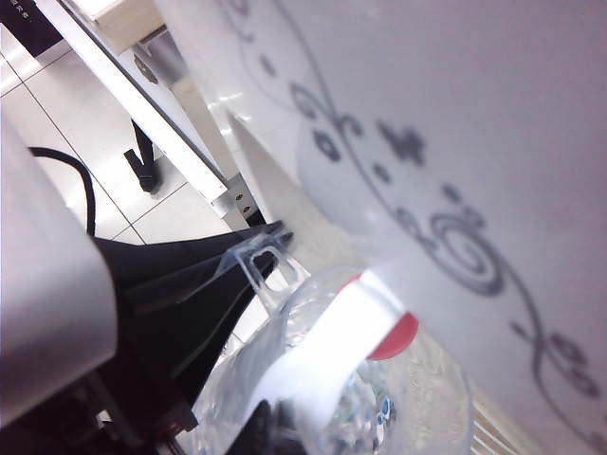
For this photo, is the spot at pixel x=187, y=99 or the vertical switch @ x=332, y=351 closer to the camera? the vertical switch @ x=332, y=351
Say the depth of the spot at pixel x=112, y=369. 13.4 cm
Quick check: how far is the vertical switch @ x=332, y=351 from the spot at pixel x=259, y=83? 5.7 cm
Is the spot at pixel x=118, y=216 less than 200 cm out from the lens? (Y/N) Y
